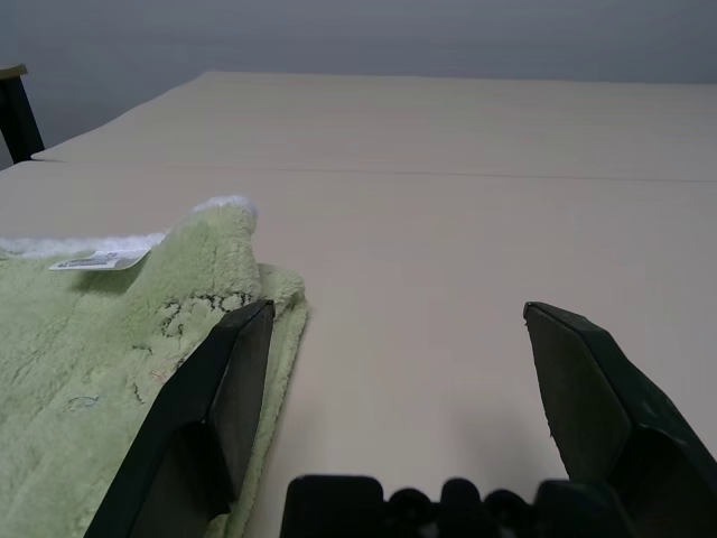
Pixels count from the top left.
Estimate how far from the lens the surface at [486, 465] is. Answer in inches. Use a full sentence.
From where the picture was taken, the surface at [486, 465] is about 6.0 inches away.
Range to the surface at [66, 462]? Answer in inches. Use a full sentence.
From the lens, the surface at [66, 462] is about 4.5 inches away.
If I'm looking through this camera, how far away is the surface at [92, 75]? Answer in inches. Use a full sentence.
The surface at [92, 75] lies at roughly 39.5 inches from the camera.
does the surface at [387, 416] sit closer to the lens than the surface at [409, 321] does
(Y/N)
Y
Tell me how far into the scene the surface at [649, 296] sits, measured from the camera. Answer in inches. Use a full sentence.
Seen from the camera, the surface at [649, 296] lies at a depth of 9.4 inches.
